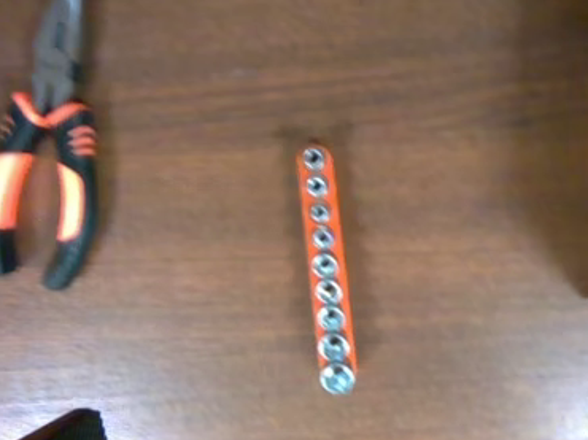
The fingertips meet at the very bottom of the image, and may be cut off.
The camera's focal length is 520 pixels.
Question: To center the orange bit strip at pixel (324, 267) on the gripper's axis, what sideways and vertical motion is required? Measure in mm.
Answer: left by 14 millimeters and down by 45 millimeters

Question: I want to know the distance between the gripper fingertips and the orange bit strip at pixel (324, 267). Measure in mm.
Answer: ~158 millimeters

